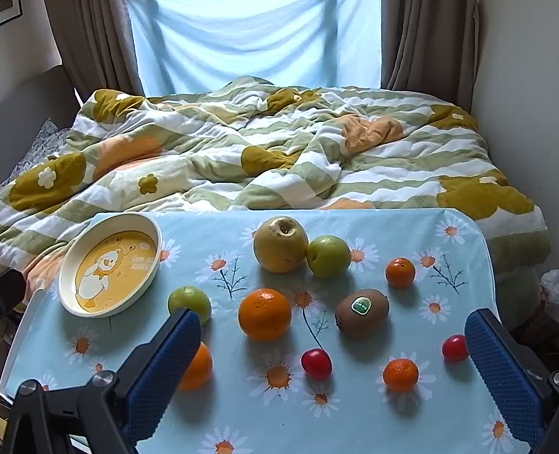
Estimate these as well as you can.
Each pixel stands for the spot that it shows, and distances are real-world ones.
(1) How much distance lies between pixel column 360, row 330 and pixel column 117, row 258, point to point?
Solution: Approx. 382 mm
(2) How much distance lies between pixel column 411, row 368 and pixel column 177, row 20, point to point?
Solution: Approx. 1746 mm
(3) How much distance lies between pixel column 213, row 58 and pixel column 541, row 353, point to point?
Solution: Approx. 1857 mm
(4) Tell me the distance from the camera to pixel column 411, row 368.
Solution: Approx. 265 mm
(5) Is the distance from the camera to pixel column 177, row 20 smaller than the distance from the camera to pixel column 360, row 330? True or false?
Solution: False
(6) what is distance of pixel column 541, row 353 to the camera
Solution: Approx. 573 mm
